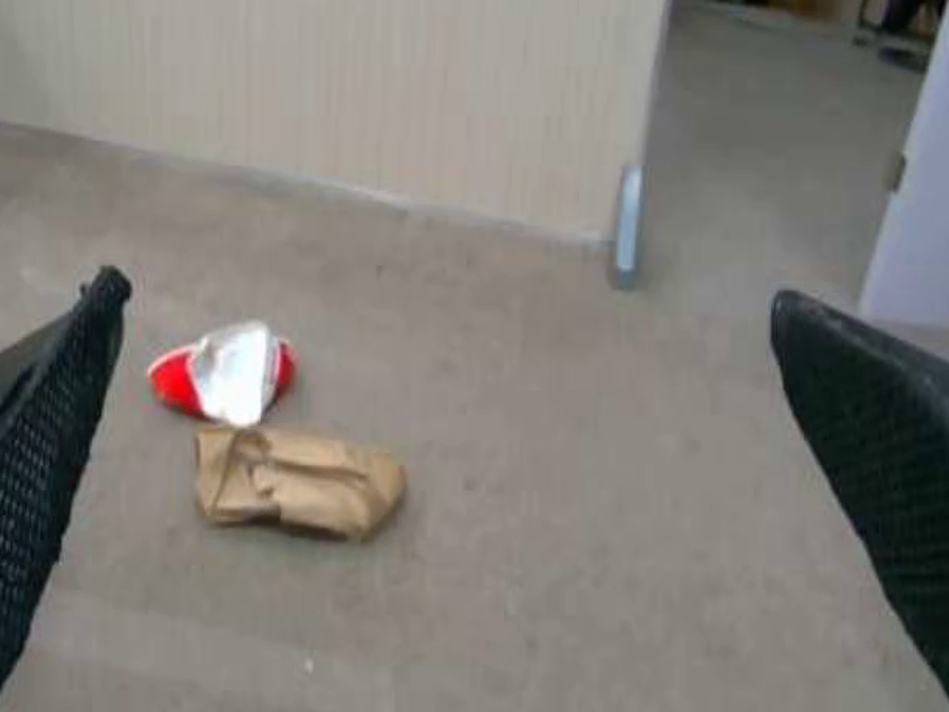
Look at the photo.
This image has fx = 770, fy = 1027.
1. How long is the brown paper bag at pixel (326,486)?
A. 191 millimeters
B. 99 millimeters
A
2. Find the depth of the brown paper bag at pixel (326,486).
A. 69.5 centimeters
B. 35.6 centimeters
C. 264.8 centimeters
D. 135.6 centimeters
A
